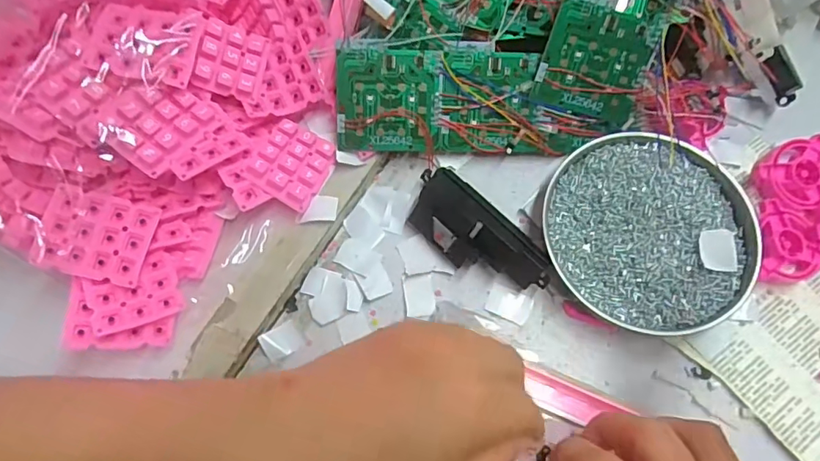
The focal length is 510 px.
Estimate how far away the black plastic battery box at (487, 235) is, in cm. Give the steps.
Edge pixels: (421, 175), (546, 286)
Physical span: about 11.2 cm
Apparent span = sqrt((546 - 421)^2 + (286 - 175)^2) = 167 px
Distance from the camera = focal length * physical span / apparent span = 510 * 11.2 / 167 = 34.2 cm
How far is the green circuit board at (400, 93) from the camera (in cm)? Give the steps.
Edge pixels: (386, 48), (386, 152)
Physical span: about 7.2 cm
Apparent span = 152 - 48 = 104 px
Distance from the camera = focal length * physical span / apparent span = 510 * 7.2 / 104 = 35.3 cm
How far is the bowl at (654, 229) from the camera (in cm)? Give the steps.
Edge pixels: (541, 230), (761, 230)
Physical span: about 14.8 cm
Apparent span = 761 - 541 = 220 px
Distance from the camera = focal length * physical span / apparent span = 510 * 14.8 / 220 = 34.3 cm
